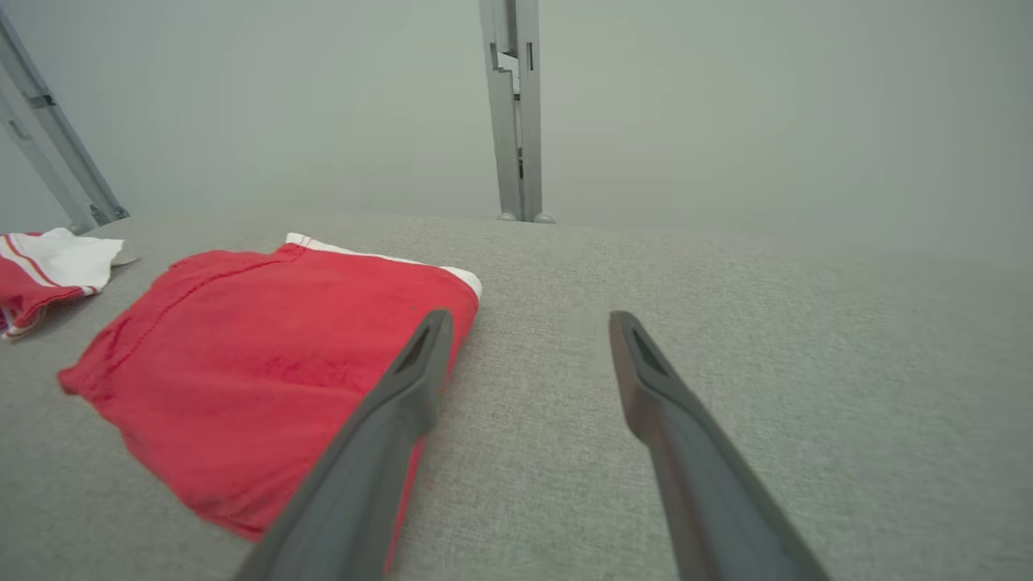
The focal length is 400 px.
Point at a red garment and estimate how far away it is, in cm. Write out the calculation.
Location: (227, 372)
Edge pixels: (144, 463), (382, 257)
Size in pixels = sqrt((382 - 144)**2 + (463 - 257)**2) = 315 px
True size ~ 14.6 cm
Distance = focal length * true size / size in pixels = 400 * 14.6 / 315 = 18.5 cm
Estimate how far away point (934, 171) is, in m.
0.53
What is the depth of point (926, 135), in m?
0.50
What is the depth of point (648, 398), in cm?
8.1
